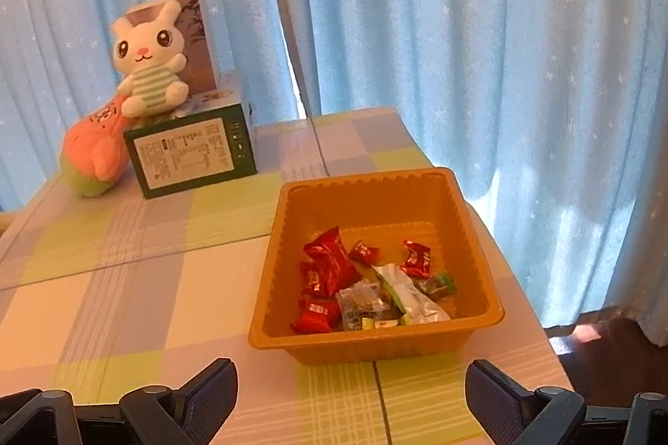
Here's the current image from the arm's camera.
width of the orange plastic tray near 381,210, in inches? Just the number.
9
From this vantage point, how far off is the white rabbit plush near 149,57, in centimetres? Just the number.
64
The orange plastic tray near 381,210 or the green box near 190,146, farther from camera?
green box
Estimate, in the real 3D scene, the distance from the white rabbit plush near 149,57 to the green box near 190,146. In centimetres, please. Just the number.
17
